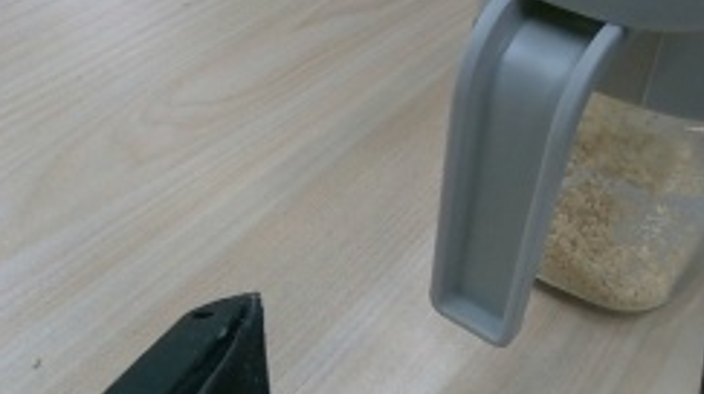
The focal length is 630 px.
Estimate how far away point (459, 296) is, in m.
0.14
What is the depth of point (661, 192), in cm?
14.3
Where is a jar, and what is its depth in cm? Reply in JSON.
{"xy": [647, 172], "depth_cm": 14.0}
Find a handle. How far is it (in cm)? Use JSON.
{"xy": [537, 59], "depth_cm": 10.5}
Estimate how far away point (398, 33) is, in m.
0.27
